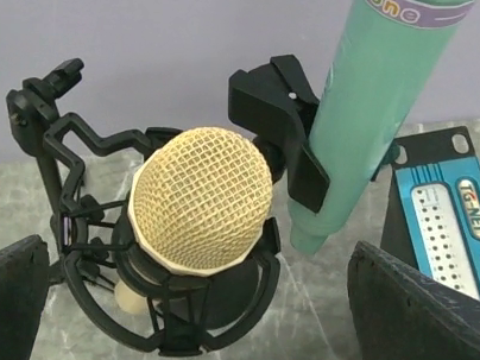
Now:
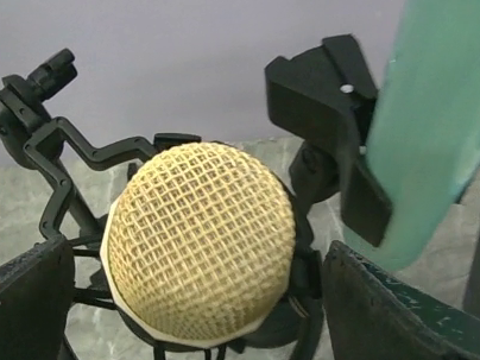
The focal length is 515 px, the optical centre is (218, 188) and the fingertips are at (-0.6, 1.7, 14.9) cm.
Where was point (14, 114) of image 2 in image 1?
[36, 109]
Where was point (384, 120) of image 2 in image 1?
[323, 119]
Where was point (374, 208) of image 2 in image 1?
[316, 186]
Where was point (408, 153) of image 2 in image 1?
[339, 145]
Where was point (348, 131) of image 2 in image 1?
[296, 127]
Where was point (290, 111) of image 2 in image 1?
[248, 112]
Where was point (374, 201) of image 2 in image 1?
[318, 179]
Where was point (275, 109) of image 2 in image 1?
[234, 111]
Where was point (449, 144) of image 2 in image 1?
[367, 138]
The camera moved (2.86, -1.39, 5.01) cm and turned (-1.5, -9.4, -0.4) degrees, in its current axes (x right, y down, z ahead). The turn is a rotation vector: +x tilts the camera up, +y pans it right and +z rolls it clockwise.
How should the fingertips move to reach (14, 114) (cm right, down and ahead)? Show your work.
In image 1: (36, 109)
Lens distortion: small
Without the rotation = (36, 109) rotated by (1.5, 9.4, 0.4) degrees = (127, 98)
Disparity in x = 127 − 14 = 113 px
Pixels from centre = 127 − 218 = -91 px
Depth = (focal length × move right − pixels from centre × move ahead) / disparity = (515 × 2.86 − (-91) × 5.01) / 113 = (1472.9 − (-455.91)) / 113 = 1928.81 / 113 = 17.1 cm
Right of the camera = (x − centre x) × depth / focal length = (14 − 218) × 17.1 / 515 = -6.8 cm
Down from the camera = (y − centre y) × depth / focal length = (114 − 188) × 17.1 / 515 = -2.5 cm
From the fingertips = (right, down, depth) − fingertips = (-6.8, -2.5, 17.1) − (-0.6, 1.7, 14.9) = (-6.2, -4.2, 2.2) cm
Would closing now pinch that exact spot? no
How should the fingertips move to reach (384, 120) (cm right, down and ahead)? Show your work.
In image 1: (323, 119)
Lens distortion: small
Without the rotation = (323, 119) rotated by (1.5, 9.4, 0.4) degrees = (416, 103)
Disparity in x = 416 − 384 = 32 px
Pixels from centre = 416 − 218 = 198 px
Depth = (focal length × move right − pixels from centre × move ahead) / disparity = (515 × 2.86 − 198 × 5.01) / 32 = (1472.9 − 991.98) / 32 = 480.92 / 32 = 15.0 cm
Right of the camera = (x − centre x) × depth / focal length = (384 − 218) × 15.0 / 515 = 4.8 cm
Down from the camera = (y − centre y) × depth / focal length = (120 − 188) × 15.0 / 515 = -2.0 cm
From the fingertips = (right, down, depth) − fingertips = (4.8, -2.0, 15.0) − (-0.6, 1.7, 14.9) = (5.4, -3.7, 0.1) cm
Would closing now pinch that exact spot? no
